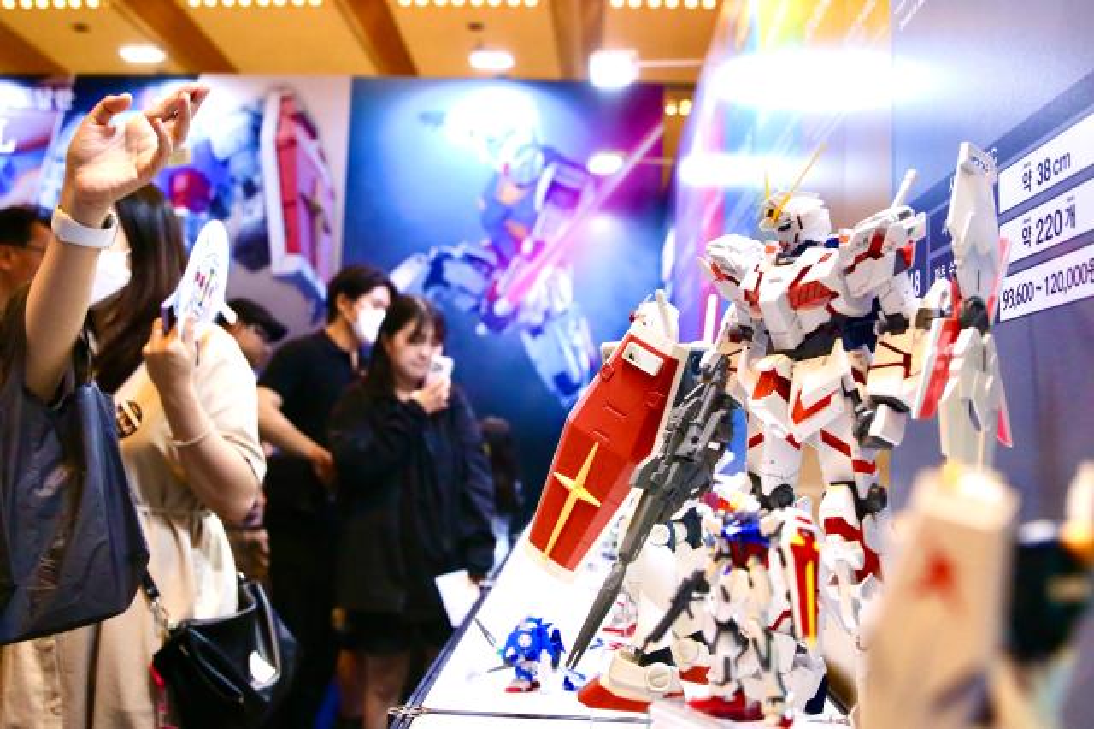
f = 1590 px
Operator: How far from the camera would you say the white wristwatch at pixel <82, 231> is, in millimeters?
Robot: 1615 millimeters.
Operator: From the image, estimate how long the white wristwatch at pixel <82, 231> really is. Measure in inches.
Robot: 2.6 inches.
